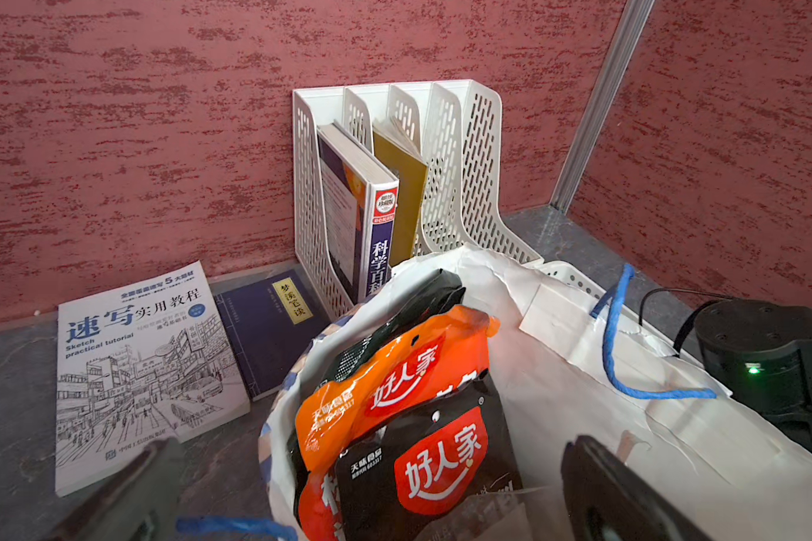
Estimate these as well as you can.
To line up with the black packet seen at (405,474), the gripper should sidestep right.
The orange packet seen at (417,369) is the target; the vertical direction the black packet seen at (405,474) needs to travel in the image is up.
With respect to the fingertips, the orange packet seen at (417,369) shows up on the right side of the frame.
